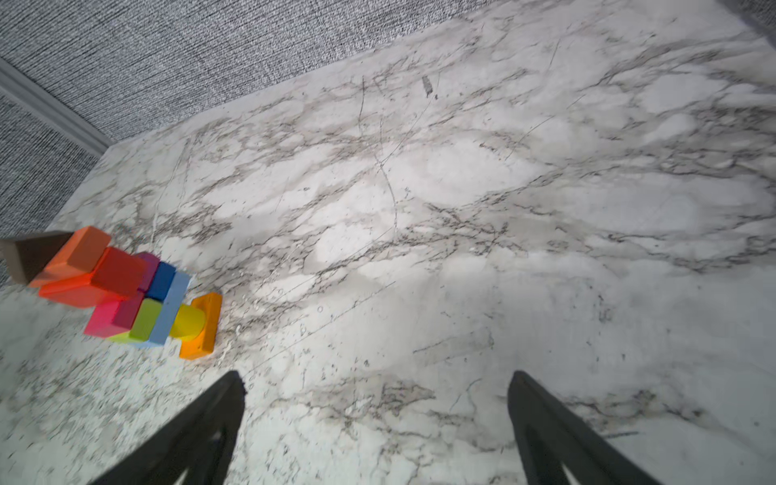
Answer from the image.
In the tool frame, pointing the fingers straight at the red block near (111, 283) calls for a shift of 190 millimeters left and 32 millimeters down.
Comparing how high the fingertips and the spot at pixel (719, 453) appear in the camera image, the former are higher.
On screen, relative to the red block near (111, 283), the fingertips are lower.
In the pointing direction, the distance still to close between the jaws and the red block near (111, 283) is 100 millimeters.
